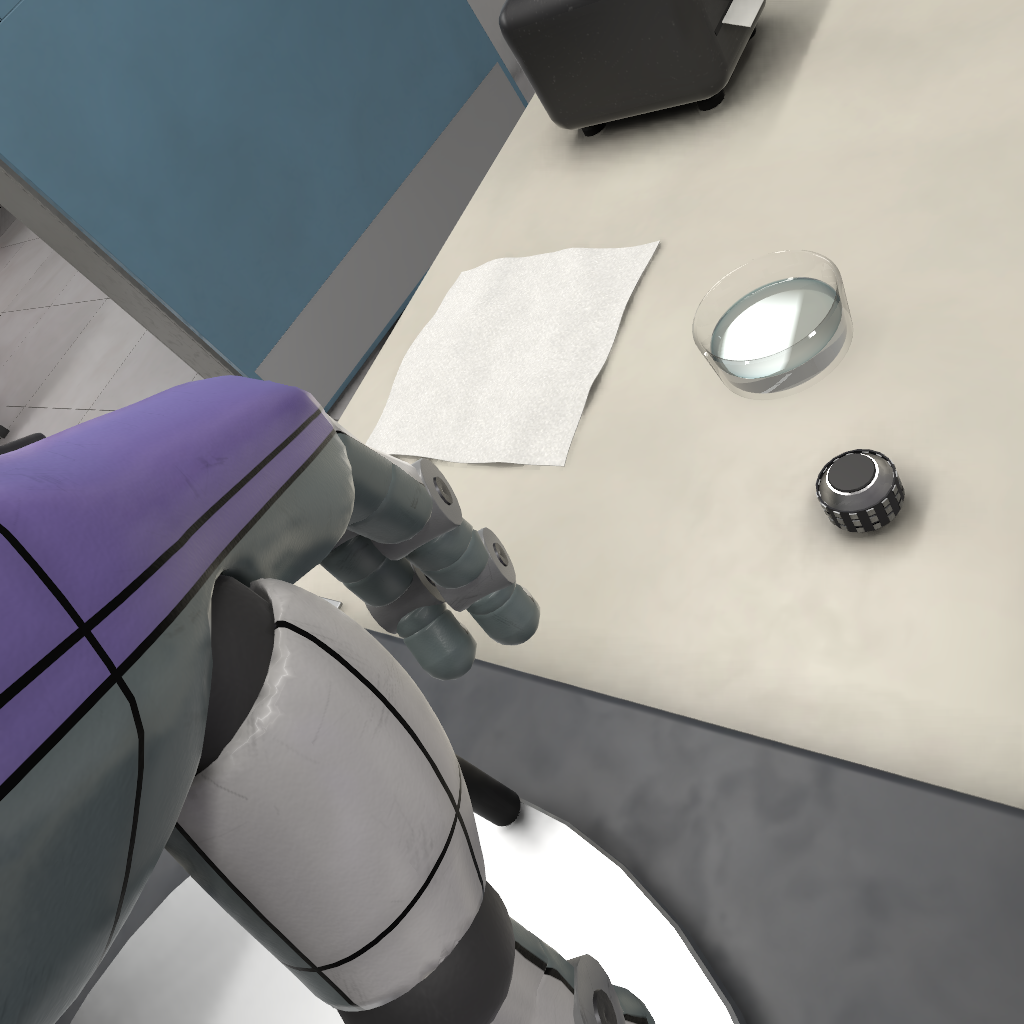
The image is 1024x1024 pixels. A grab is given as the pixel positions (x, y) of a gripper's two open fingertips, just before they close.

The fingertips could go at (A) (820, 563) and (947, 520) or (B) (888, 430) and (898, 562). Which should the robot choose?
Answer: B

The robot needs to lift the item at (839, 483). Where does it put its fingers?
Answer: [[804, 522], [923, 474]]

